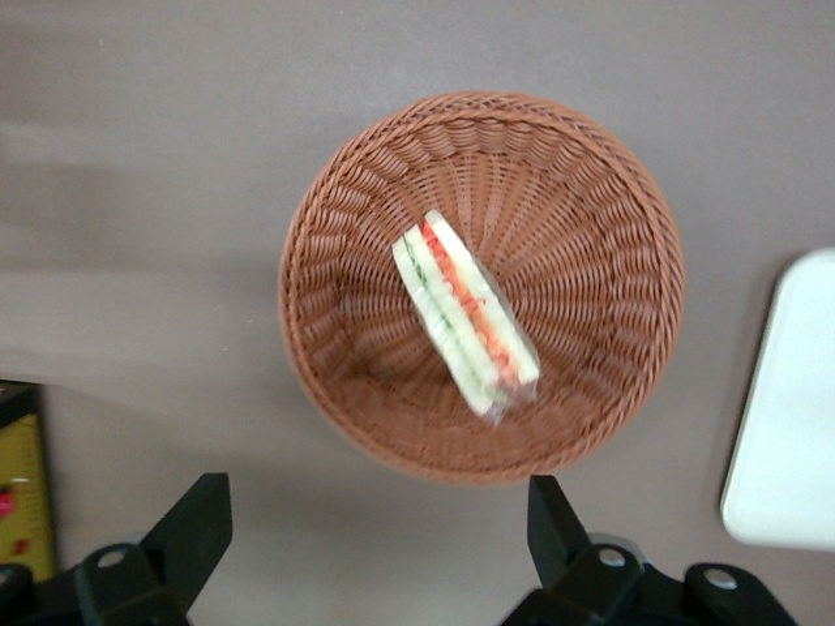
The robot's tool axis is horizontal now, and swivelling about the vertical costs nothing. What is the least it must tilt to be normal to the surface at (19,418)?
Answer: 2°.
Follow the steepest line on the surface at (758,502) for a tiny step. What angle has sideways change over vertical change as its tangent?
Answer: 89°.
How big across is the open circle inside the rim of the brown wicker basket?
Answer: 27.3 cm.
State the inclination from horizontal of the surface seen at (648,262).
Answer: 66°.
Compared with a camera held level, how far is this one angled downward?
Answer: 76°.
